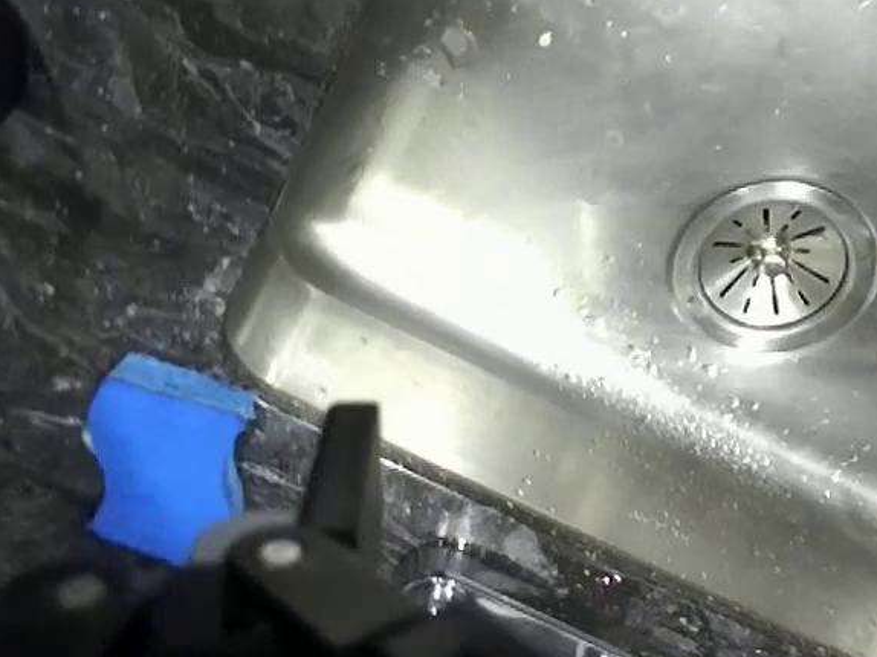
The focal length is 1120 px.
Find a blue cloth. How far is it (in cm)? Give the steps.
Location: (171, 416)
Endpoints: (86, 434), (240, 487)
Apparent size = √((240 − 86)² + (487 − 434)²) = 163 px
Actual size ≈ 8.0 cm
Distance = focal length × actual size ÷ apparent size = 1120 × 8.0 ÷ 163 = 55.0 cm
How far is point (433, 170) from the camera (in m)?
0.62
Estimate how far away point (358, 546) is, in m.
0.13
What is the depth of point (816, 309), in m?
0.66
